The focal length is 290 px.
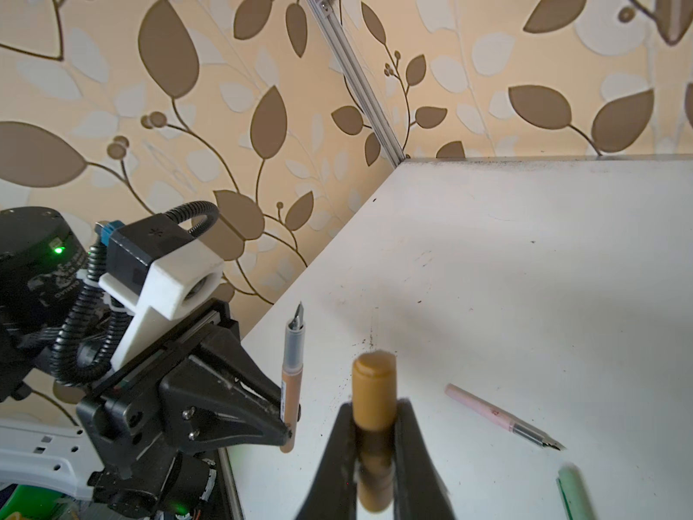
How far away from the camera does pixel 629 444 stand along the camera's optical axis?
22.9 cm

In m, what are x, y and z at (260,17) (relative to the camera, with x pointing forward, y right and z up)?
(0.637, -0.182, 0.489)

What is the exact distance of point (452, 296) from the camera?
1.417ft

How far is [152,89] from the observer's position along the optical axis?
581mm

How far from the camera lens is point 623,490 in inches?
8.56

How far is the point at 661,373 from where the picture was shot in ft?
0.795

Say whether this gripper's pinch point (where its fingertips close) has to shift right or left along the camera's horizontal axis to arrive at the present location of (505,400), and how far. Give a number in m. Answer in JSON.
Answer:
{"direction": "right", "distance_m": 0.167}

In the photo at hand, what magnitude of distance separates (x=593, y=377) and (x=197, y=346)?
1.169 feet

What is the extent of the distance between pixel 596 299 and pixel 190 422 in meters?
0.406

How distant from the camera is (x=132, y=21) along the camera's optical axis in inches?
21.52

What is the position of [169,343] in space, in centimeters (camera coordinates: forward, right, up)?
(20.6, -11.5, -5.2)

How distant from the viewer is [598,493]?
0.737 feet

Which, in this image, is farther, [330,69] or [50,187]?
[330,69]

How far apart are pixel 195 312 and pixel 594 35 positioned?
1.854 feet

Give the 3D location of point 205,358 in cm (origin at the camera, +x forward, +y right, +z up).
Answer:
(20.9, -9.4, -6.2)

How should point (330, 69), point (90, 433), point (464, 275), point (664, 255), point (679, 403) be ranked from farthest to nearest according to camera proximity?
point (330, 69) → point (464, 275) → point (664, 255) → point (679, 403) → point (90, 433)

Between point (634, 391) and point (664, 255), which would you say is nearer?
point (634, 391)

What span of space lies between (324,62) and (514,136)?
48.4 cm

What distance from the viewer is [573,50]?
0.385m

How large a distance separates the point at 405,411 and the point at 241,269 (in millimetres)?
716

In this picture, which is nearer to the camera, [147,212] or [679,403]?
[679,403]

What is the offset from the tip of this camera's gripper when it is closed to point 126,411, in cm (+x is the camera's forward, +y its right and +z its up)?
(7.6, -12.6, -2.8)

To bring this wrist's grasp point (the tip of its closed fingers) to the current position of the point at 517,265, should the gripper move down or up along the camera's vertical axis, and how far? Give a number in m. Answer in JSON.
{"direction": "up", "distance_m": 0.040}

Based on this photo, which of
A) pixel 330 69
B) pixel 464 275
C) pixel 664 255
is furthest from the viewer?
pixel 330 69

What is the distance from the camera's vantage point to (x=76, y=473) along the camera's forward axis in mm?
367

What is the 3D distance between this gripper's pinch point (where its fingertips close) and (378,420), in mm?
19

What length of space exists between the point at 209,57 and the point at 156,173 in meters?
0.245
